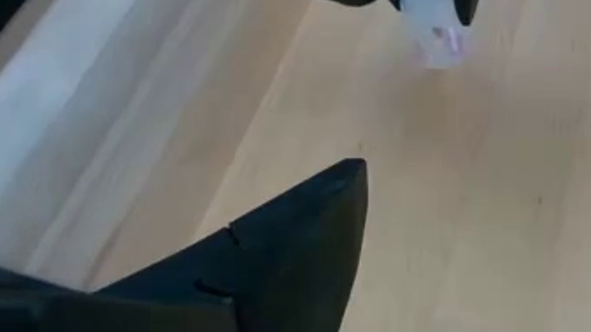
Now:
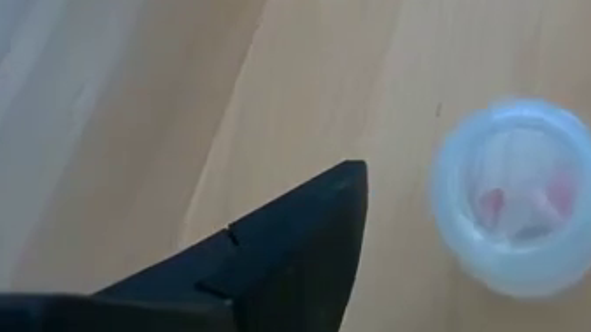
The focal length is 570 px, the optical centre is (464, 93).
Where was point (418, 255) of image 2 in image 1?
[381, 87]
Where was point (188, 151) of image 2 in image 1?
[277, 46]
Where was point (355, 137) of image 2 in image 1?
[358, 40]
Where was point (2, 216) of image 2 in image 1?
[185, 74]
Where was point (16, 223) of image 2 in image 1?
[192, 77]
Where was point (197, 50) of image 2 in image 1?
[284, 2]
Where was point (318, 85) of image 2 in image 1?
[343, 17]
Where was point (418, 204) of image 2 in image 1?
[383, 66]
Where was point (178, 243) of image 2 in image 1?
[270, 83]
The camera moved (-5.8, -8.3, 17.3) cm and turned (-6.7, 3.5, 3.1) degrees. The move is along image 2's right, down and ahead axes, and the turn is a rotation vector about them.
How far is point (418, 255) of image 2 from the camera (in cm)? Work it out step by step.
Match in image 1: (381, 87)
Lens distortion: small
Without the rotation = (381, 87) rotated by (6.7, -3.5, -3.1) degrees = (342, 25)
Disparity in y = 25 - 255 = -230 px
Pixels from centre = 25 - 93 = -68 px
Depth = (focal length * move down - pixels from centre * move ahead) / disparity = (570 * (-8.3) - (-68) * 17.3) / (-230) = (-4731 - (-1176.4)) / (-230) = -3554.6 / (-230) = 15.5 cm
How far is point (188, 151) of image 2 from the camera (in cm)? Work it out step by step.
Match in image 1: (277, 46)
Lens distortion: small
Without the rotation = (277, 46) rotated by (6.7, -3.5, -3.1) degrees = (230, -12)
Disparity in y = -12 - 151 = -163 px
Pixels from centre = -12 - 93 = -105 px
Depth = (focal length * move down - pixels from centre * move ahead) / disparity = (570 * (-8.3) - (-105) * 17.3) / (-163) = (-4731 - (-1816.5)) / (-163) = -2914.5 / (-163) = 17.9 cm
